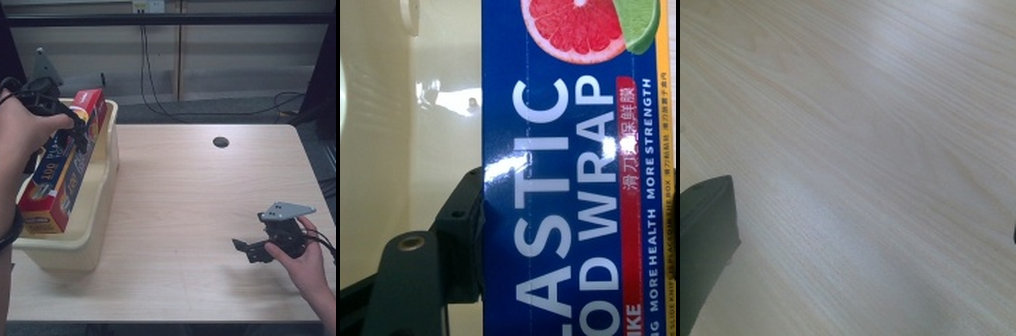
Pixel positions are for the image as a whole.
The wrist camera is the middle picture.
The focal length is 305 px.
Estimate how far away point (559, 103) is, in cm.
8.2
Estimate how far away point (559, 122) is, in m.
0.082
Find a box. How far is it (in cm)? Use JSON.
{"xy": [575, 182], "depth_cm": 8.1}
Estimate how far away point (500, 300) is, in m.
0.079
